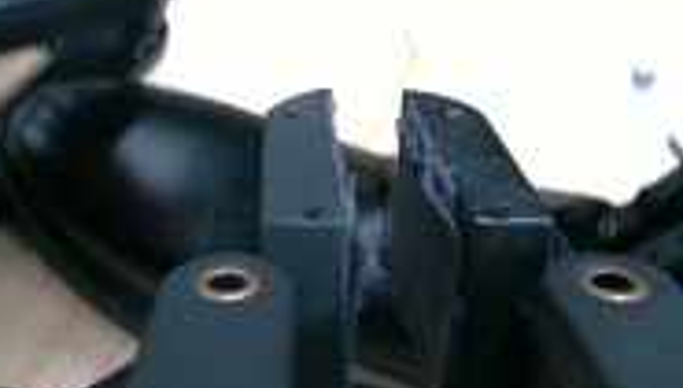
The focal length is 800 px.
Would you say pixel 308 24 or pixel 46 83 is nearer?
pixel 46 83

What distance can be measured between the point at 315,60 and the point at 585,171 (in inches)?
5.61

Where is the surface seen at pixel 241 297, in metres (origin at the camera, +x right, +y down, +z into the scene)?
(-0.009, 0.009, 0.073)

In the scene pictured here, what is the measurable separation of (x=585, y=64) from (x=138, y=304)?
285 mm

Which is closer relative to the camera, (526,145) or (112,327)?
(112,327)

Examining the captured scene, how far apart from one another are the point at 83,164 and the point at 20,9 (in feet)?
0.216

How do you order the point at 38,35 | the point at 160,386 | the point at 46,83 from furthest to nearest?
1. the point at 46,83
2. the point at 38,35
3. the point at 160,386

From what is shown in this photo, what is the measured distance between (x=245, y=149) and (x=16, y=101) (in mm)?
91

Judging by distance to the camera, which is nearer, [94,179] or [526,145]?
[94,179]

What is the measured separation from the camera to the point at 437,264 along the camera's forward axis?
8.9 centimetres

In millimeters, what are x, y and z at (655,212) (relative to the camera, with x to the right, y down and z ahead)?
(91, 5, 241)

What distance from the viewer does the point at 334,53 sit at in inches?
14.94

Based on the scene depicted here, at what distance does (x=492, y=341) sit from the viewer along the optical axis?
84 millimetres

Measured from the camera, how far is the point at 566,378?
71 mm

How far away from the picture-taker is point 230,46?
0.361 m

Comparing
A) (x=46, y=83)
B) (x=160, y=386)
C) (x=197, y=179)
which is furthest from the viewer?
(x=46, y=83)

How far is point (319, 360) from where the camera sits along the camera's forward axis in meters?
0.084

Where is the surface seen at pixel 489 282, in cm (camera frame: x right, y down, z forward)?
(1.5, 0.9, 8.2)

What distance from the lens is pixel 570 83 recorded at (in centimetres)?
42.8

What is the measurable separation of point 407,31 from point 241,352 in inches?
13.97

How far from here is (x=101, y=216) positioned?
0.253m

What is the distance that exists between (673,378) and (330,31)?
1.107 ft

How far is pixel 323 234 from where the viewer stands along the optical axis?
8.1cm
